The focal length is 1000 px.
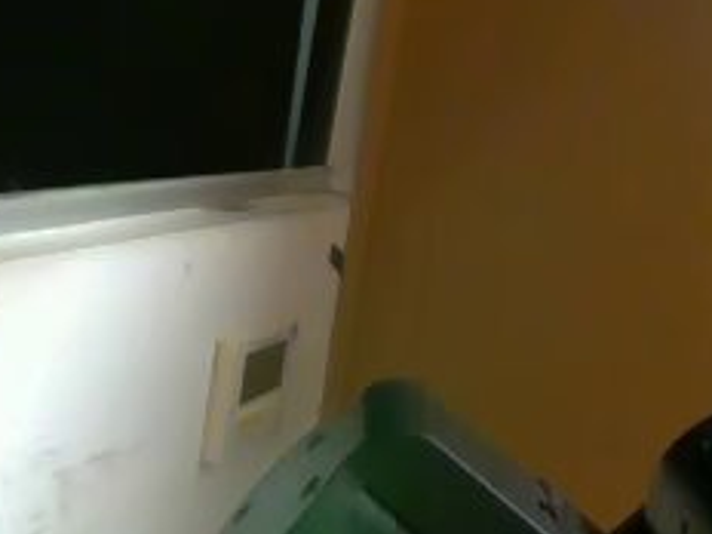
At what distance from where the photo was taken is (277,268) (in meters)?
0.944

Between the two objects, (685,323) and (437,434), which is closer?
(437,434)

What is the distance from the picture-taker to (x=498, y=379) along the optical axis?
1028 millimetres

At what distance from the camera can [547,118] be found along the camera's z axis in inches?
38.33

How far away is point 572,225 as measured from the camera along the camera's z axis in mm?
976

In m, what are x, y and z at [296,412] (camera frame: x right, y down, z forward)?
(-0.065, 0.154, 1.044)

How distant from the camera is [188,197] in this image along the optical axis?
851mm

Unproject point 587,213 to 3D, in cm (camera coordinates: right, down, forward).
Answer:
(21.4, -4.9, 96.8)

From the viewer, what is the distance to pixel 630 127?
3.082 ft

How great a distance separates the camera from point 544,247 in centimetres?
99.1

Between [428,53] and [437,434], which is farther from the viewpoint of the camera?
[428,53]

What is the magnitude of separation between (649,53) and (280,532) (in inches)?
31.58

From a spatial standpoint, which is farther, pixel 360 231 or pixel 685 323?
pixel 360 231

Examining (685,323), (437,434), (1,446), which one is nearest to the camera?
(437,434)

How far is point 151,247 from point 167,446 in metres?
0.192

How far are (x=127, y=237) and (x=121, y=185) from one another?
68 millimetres

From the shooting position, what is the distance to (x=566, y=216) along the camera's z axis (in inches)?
38.48

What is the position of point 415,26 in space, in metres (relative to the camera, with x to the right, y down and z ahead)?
(0.057, -0.239, 1.022)

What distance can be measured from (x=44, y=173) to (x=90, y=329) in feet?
0.388

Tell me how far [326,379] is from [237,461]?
19.0 centimetres

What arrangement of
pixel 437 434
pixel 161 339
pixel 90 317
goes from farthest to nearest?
pixel 161 339 → pixel 90 317 → pixel 437 434

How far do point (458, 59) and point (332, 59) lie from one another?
134 mm

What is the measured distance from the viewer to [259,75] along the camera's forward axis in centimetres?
94.0
